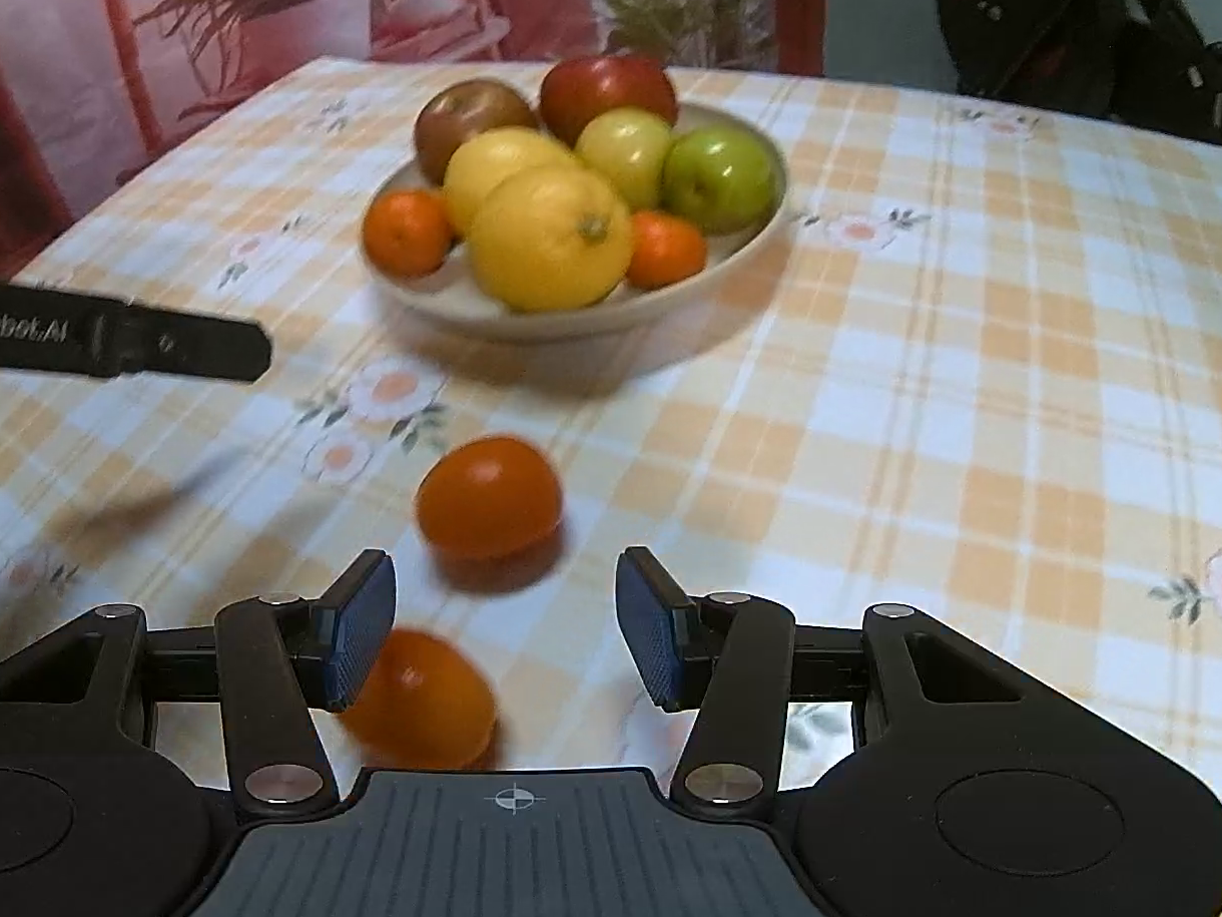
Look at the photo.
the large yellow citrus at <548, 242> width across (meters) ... 0.057
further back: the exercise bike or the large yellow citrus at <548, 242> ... exercise bike
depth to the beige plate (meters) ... 0.254
